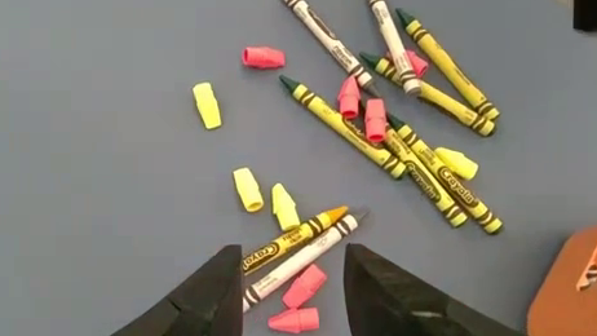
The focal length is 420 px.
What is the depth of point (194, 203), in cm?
22.9
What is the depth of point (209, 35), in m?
0.26
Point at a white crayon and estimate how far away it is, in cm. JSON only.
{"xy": [284, 272], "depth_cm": 21.7}
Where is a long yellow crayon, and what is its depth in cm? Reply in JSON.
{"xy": [419, 35], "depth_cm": 25.9}
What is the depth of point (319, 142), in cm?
24.3
